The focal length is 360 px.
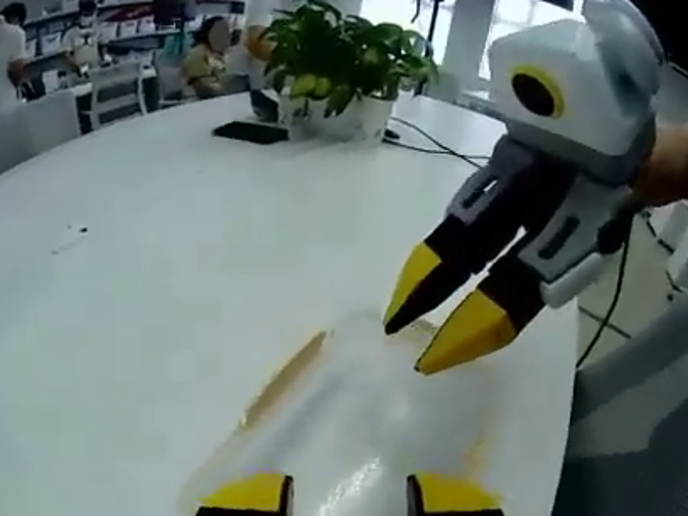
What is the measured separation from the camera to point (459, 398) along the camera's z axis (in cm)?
25.9

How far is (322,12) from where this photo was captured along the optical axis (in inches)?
25.83

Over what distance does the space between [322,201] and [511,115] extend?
368 millimetres

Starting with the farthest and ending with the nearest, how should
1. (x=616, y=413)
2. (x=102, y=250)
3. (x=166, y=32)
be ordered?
(x=166, y=32)
(x=102, y=250)
(x=616, y=413)

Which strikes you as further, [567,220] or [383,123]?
[383,123]

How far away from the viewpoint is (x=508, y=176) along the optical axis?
173 mm

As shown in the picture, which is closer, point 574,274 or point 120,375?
point 574,274

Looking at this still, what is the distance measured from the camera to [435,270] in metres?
0.176

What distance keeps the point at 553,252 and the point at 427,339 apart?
0.191 metres

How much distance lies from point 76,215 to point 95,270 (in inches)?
6.84

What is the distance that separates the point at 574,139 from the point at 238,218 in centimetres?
39.0

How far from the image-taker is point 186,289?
0.320m

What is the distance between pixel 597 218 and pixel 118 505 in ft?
1.002

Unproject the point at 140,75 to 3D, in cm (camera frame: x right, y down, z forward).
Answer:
(-175.7, -167.8, 246.8)

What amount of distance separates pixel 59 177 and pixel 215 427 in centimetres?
64.4

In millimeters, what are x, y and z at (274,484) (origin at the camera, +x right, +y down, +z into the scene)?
(-21, 65, 87)

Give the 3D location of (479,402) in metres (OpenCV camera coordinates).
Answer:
(0.111, 0.114, 0.258)

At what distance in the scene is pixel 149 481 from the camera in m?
0.168

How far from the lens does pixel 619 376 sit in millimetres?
244

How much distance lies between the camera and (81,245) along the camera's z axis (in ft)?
1.184

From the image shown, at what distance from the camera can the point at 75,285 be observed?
30.2cm

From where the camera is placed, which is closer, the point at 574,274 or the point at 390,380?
the point at 574,274

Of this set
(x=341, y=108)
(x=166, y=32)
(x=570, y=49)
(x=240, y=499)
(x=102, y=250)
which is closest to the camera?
(x=240, y=499)
